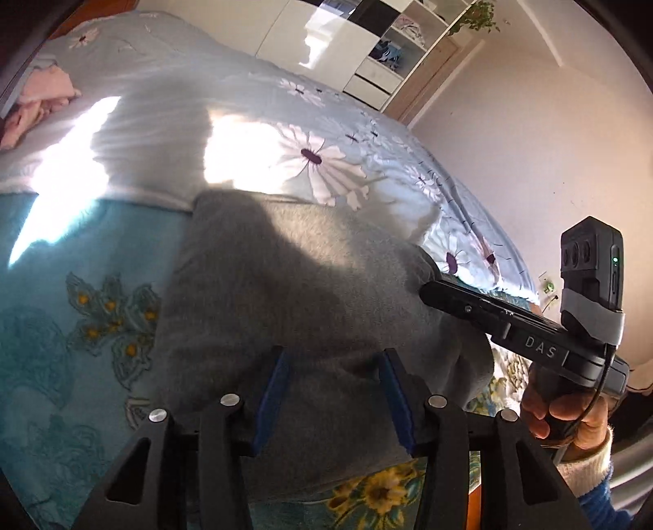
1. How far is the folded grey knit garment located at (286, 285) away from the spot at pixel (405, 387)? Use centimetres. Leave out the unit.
8.4
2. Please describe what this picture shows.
The picture shows a grey piece of fabric lying on a bed with floral bedding in front of a black gripper, while a person at the right holds another black handheld device and a white cabinet stands in the background.
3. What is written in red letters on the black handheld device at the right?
The letters on the device are white rather than red, and they read "DAS".
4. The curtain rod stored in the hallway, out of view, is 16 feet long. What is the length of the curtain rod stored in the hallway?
The curtain rod stored in the hallway is 16 feet long.
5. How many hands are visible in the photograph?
One hand is visible in the photograph.
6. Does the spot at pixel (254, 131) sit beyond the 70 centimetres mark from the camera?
No.
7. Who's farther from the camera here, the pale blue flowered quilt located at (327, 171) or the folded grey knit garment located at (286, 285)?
pale blue flowered quilt
